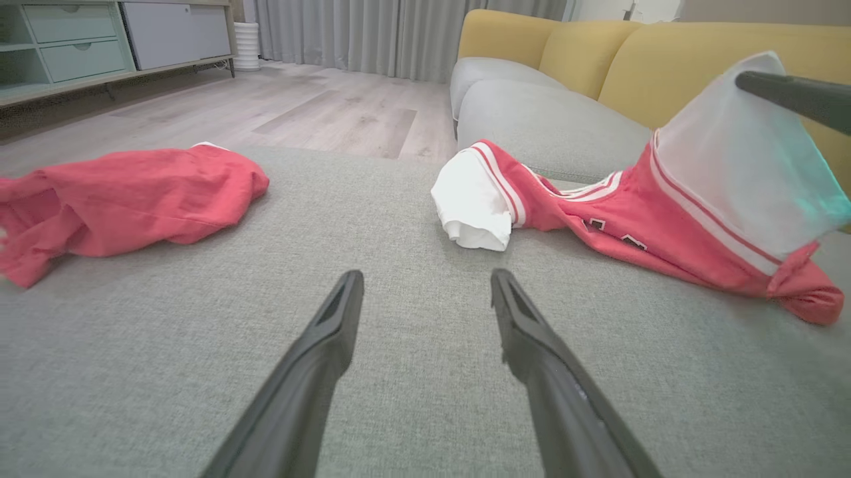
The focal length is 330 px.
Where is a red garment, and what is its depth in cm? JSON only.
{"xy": [96, 208], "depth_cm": 20.5}
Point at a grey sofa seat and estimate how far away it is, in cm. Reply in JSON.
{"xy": [572, 138], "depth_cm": 70.0}
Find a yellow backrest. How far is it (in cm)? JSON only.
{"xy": [583, 44], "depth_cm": 169.1}
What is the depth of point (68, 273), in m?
0.214
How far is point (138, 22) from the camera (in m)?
1.577
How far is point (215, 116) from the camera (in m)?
1.667
